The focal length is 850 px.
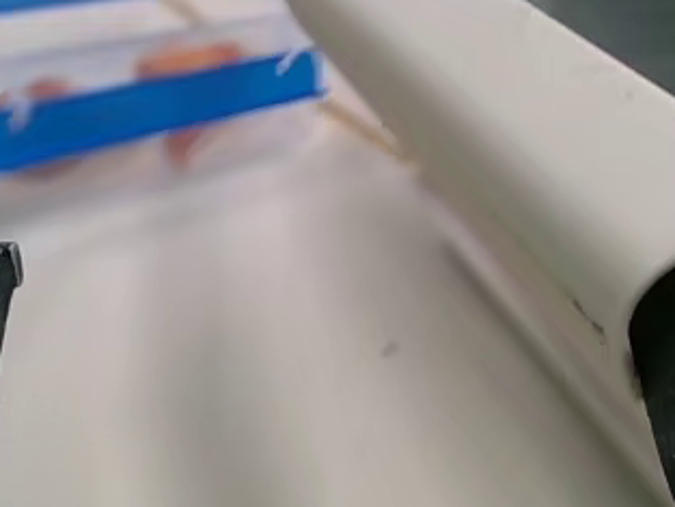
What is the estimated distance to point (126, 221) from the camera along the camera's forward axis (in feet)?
1.053

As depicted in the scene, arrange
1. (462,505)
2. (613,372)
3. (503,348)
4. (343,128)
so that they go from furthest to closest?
(343,128) > (503,348) > (462,505) > (613,372)

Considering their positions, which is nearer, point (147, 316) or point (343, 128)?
point (147, 316)

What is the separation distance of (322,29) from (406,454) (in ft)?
0.449

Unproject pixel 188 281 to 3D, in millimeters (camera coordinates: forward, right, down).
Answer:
(296, -52, 9)

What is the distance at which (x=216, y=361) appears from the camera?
0.264 meters

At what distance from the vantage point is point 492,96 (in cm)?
10.8

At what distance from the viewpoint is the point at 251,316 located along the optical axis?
284mm

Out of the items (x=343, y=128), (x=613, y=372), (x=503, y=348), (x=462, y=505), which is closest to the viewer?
(x=613, y=372)

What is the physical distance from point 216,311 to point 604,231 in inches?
8.16

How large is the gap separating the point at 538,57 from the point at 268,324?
0.185 meters

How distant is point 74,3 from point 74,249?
170 millimetres

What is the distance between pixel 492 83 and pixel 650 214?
3.0 centimetres

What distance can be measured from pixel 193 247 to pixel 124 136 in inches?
1.87

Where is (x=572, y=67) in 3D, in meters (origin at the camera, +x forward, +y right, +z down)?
(0.106, 0.029, -0.023)

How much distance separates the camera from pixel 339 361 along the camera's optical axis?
0.889 feet

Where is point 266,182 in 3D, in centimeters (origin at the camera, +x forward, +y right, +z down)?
(35.6, -3.0, -3.0)

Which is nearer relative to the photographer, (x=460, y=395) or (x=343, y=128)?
(x=460, y=395)

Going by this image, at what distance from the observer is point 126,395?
9.76 inches

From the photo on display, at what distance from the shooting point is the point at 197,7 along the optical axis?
0.464 m

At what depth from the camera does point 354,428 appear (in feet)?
0.817

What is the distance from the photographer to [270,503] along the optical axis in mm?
224

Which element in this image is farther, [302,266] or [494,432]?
[302,266]
